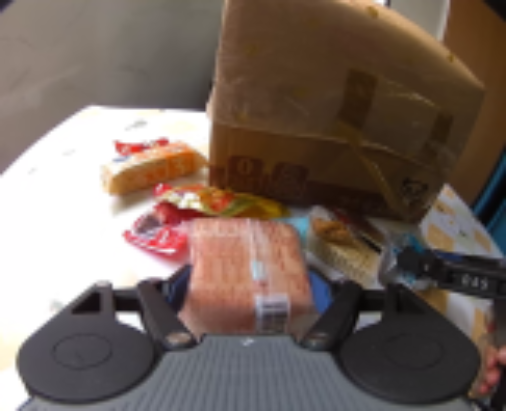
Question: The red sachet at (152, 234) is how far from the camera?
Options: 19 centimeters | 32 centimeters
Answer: 19 centimeters

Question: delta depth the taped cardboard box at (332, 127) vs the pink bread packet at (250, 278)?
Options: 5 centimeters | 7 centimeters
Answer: 7 centimeters

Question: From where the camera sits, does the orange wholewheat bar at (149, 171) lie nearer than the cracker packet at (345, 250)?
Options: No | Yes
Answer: No

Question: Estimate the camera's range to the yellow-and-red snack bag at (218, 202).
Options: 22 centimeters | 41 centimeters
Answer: 22 centimeters

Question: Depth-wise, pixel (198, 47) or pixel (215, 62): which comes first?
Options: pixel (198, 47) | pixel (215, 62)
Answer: pixel (198, 47)

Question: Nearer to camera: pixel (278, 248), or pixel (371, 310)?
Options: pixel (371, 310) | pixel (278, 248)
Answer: pixel (371, 310)

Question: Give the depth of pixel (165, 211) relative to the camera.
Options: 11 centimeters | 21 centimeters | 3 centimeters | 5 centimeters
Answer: 21 centimeters

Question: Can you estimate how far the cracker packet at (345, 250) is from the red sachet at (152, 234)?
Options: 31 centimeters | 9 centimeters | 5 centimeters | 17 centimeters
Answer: 17 centimeters

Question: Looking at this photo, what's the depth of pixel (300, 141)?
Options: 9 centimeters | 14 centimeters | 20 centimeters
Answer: 20 centimeters

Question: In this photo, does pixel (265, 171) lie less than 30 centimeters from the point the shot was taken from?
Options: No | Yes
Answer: Yes

